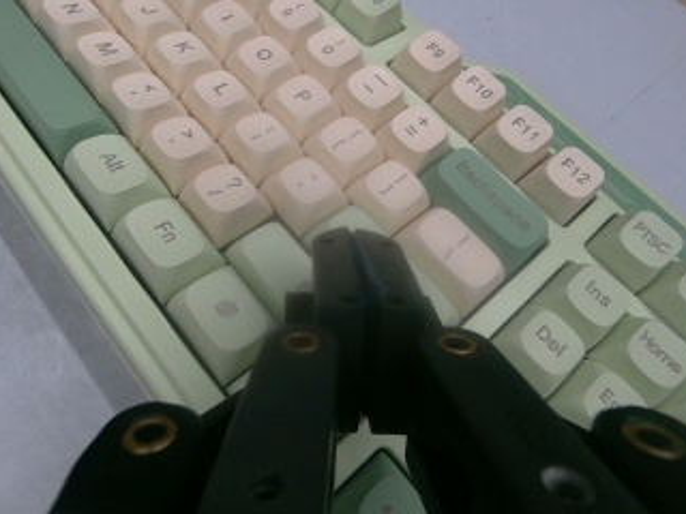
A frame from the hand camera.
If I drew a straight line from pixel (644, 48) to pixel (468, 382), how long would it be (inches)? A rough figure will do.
around 11 in
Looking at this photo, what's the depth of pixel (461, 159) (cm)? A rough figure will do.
around 13 cm
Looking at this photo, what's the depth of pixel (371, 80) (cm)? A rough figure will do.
around 14 cm
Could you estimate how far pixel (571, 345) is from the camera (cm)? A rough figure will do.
around 12 cm
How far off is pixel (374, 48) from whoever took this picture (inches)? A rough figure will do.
around 6 in
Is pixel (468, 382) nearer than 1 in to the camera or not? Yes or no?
no
